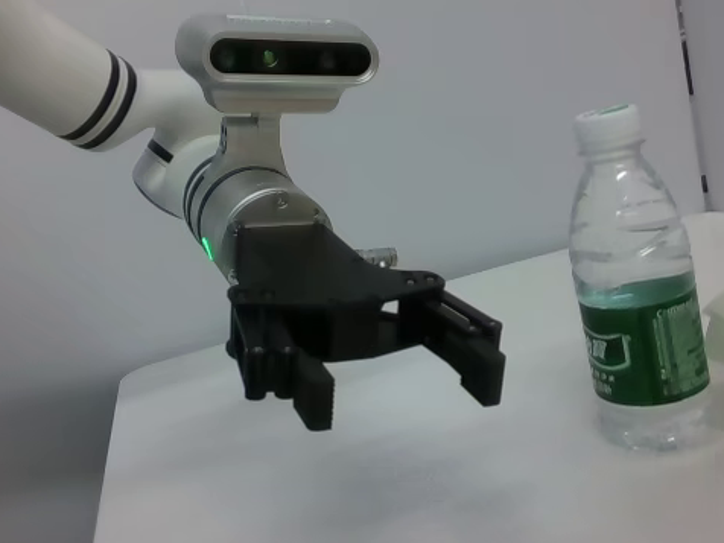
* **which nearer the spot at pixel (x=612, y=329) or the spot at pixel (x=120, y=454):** The spot at pixel (x=612, y=329)
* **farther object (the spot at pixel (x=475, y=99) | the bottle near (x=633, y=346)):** The spot at pixel (x=475, y=99)
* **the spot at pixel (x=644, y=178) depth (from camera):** 465 mm
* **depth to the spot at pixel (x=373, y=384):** 675 mm
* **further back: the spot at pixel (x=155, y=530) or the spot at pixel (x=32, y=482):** The spot at pixel (x=32, y=482)
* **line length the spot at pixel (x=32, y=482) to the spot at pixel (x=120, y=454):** 269 mm
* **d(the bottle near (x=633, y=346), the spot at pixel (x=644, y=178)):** 85 mm
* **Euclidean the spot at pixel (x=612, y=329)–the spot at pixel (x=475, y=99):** 450 mm
